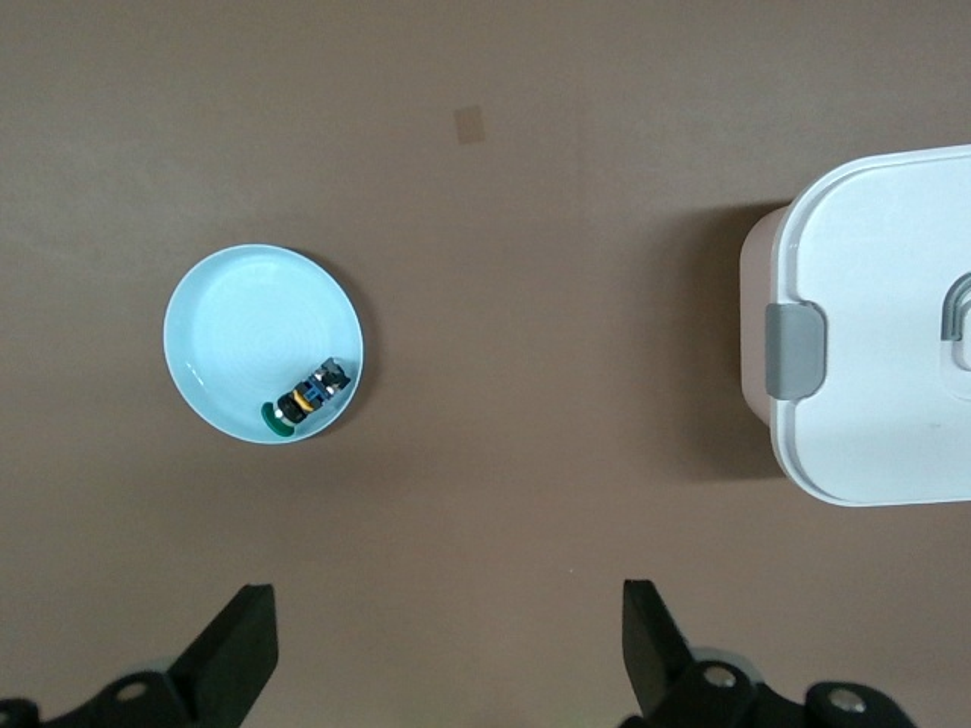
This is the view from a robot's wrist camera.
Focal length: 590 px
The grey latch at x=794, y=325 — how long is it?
63 mm
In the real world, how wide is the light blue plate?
184 mm
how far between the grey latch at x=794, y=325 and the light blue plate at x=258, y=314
445 mm
